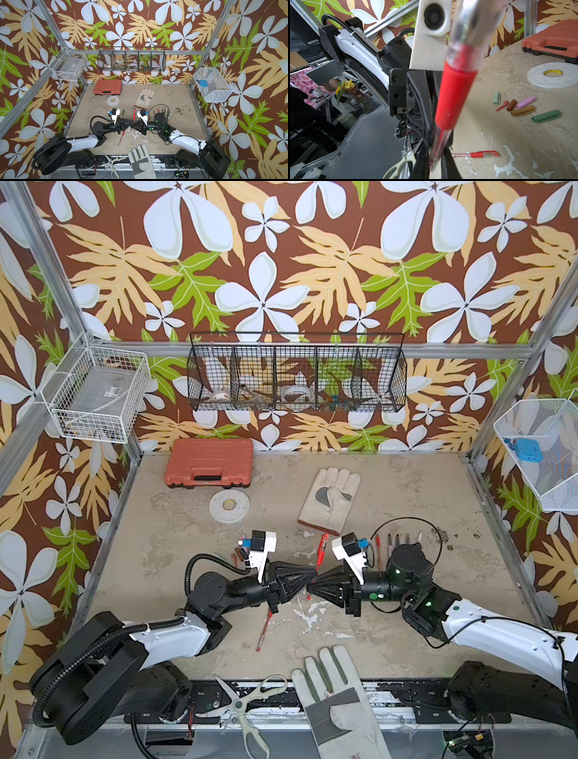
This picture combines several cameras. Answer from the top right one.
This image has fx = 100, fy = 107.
Depth-wise, the white tape roll located at (553, 74) or point (432, 59): which comes first?
Point (432, 59).

Depth-wise, point (417, 51) or point (409, 23): which comes first?
Point (417, 51).

Depth-wise, point (537, 16) or point (324, 26): which comes first?
Point (324, 26).

Depth-wise, point (521, 146) or point (334, 163): which comes first?
Point (521, 146).

How much distance lies between point (537, 16) and the white tape roll located at (553, 74), point to point (cm)? A rough figure will do.
43 cm.

